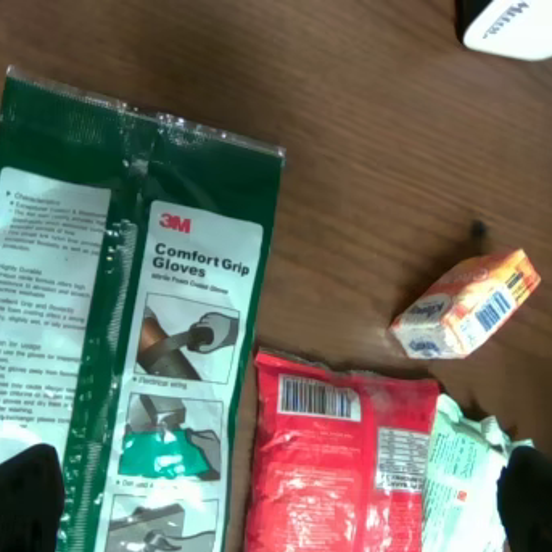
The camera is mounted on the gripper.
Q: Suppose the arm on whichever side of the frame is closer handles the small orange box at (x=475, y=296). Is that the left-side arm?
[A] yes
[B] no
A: B
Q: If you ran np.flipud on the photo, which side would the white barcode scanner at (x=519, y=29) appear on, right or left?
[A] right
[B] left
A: A
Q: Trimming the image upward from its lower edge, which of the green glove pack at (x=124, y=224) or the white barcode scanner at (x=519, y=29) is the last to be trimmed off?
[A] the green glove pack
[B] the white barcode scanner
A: B
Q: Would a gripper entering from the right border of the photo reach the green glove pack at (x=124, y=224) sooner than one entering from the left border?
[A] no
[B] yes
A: A
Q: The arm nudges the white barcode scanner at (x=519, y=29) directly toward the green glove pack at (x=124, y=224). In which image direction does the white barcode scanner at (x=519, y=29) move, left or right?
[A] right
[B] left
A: B
